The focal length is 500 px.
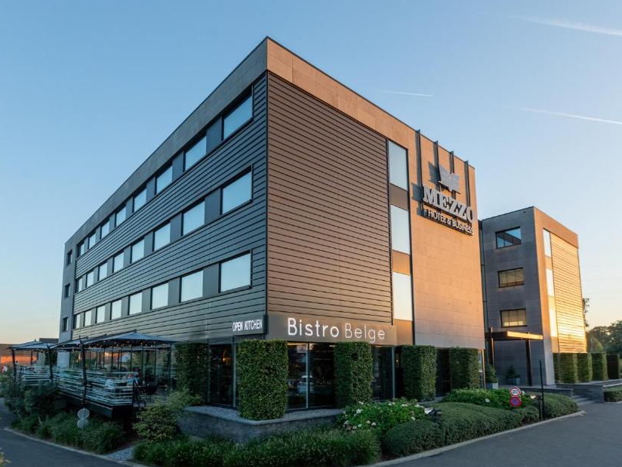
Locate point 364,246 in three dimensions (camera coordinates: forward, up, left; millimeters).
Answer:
(20100, -523, -2119)

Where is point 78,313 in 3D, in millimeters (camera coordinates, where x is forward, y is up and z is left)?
(38059, -6029, 17597)

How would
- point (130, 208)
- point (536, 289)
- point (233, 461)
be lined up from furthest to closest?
point (536, 289) > point (130, 208) > point (233, 461)

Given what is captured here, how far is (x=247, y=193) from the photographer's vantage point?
1814 cm

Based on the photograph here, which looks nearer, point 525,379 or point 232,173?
point 232,173

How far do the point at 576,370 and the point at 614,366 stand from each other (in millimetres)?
10650

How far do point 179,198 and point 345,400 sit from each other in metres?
12.1

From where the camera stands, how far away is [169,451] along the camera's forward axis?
1286 centimetres

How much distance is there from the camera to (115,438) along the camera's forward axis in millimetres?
16324

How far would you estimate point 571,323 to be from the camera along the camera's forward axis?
127ft

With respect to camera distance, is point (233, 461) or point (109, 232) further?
point (109, 232)

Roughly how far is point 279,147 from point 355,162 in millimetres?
4249

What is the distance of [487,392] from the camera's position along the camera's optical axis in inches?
803

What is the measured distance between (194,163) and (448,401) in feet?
48.5

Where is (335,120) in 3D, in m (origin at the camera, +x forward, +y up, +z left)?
(20.20, 4.52, -0.98)

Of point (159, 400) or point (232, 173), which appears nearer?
point (159, 400)

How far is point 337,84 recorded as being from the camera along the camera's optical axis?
808 inches

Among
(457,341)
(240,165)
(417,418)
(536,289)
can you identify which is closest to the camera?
(417,418)

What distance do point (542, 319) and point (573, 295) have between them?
792 cm

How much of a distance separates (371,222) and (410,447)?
31.5ft

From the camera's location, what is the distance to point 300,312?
16744mm

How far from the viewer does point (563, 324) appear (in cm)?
3738

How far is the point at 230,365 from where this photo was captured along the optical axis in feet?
57.2
